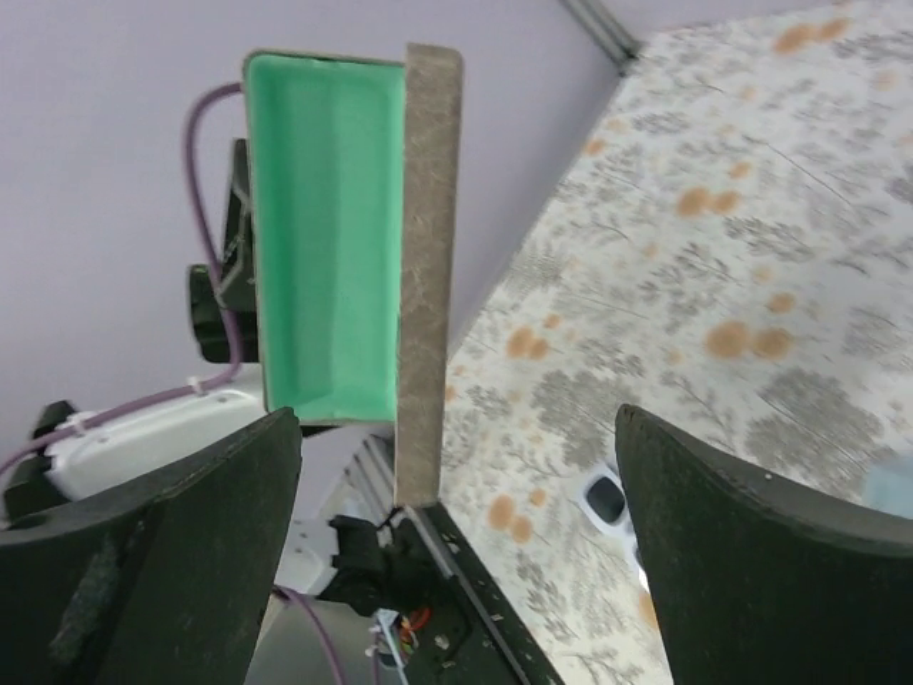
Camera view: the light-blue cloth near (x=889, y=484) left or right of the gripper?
Right
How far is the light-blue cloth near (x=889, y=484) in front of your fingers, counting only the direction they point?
Roughly 89mm
